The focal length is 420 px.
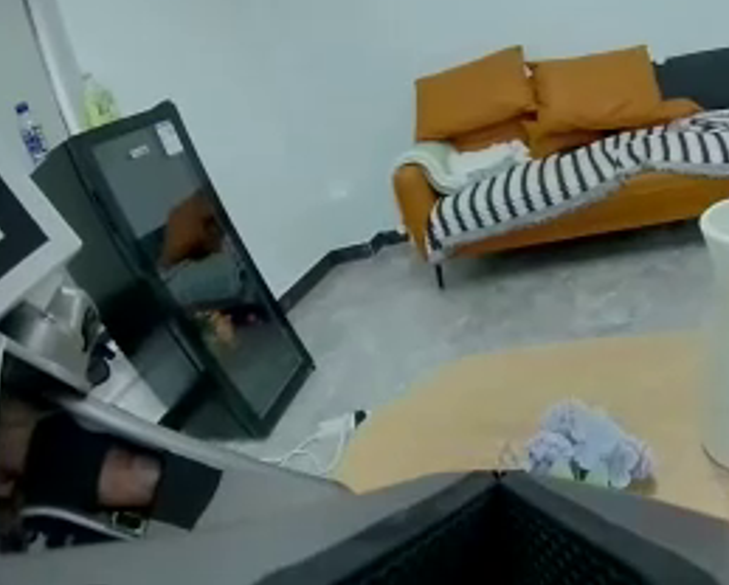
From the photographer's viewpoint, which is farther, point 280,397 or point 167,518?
point 280,397

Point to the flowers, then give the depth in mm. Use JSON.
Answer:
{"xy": [581, 445], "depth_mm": 310}

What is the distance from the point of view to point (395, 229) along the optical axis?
2.454 m

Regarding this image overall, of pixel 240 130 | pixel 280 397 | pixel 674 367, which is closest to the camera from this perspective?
pixel 674 367

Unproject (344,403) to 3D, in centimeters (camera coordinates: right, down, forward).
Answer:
(-7.3, 37.0, 145.1)

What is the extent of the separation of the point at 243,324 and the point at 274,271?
853mm

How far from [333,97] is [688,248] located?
73.13 inches

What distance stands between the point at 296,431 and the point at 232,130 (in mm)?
1505

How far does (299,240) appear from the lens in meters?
2.493

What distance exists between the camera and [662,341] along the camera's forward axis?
0.436 meters

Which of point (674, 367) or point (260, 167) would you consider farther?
point (260, 167)

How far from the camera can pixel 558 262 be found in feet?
5.144

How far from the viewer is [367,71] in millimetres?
2012

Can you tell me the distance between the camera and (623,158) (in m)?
1.223

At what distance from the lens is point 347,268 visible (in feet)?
8.367

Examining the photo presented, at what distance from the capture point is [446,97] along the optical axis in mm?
1731

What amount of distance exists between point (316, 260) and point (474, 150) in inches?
48.06

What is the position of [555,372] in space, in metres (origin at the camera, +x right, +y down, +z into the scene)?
(0.234, 0.105, 0.492)
